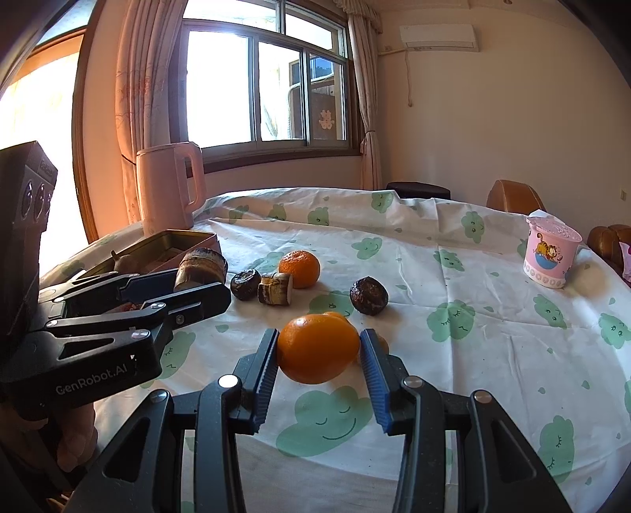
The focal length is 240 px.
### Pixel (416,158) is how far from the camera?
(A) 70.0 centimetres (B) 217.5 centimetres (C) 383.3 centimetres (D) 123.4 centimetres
B

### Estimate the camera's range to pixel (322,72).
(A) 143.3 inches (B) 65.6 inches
B

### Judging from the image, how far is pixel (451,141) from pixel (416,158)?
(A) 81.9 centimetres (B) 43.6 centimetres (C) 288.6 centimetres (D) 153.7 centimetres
B

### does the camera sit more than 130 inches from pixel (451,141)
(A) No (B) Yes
A

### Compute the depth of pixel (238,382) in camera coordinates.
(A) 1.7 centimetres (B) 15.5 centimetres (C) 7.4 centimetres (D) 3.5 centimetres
C

